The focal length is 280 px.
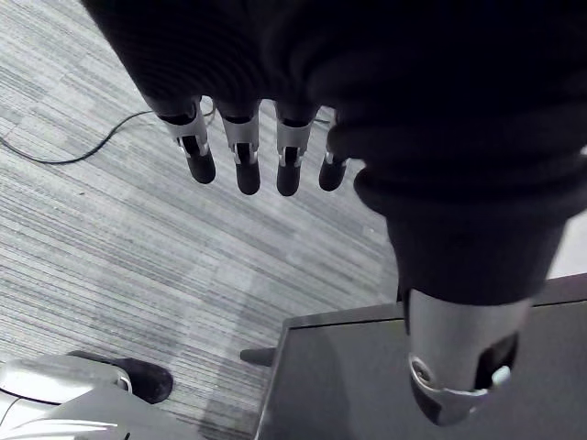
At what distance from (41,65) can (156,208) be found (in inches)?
15.16

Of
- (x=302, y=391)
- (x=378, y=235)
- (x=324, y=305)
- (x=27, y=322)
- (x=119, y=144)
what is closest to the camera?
(x=302, y=391)

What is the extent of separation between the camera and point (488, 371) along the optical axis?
0.08 m

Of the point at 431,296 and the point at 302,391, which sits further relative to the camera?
the point at 302,391

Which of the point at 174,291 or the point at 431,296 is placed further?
the point at 174,291

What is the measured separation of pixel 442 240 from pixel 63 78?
0.83 m

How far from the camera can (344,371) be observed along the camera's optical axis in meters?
0.30

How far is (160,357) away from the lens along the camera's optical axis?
1.789 ft

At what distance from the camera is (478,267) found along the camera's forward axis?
61 millimetres

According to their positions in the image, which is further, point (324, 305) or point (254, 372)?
point (324, 305)

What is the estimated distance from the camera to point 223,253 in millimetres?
655

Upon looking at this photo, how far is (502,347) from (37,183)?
0.73 meters

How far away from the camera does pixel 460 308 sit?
2.71 inches

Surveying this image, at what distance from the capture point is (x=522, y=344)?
16.8 centimetres

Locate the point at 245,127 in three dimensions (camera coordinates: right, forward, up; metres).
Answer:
(-0.025, 0.123, 0.044)

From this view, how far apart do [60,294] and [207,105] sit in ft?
1.77

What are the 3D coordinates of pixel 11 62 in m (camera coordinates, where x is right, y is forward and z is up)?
(-0.600, 0.558, 0.339)

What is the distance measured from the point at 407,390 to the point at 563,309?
124mm

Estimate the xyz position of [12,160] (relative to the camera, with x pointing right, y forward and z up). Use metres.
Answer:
(-0.550, 0.521, 0.125)

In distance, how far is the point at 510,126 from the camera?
0.05 m

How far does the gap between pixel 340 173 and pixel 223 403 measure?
1.968 ft

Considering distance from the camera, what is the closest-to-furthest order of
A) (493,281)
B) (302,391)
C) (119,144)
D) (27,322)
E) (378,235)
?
(493,281)
(302,391)
(27,322)
(119,144)
(378,235)

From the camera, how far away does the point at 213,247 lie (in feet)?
2.12
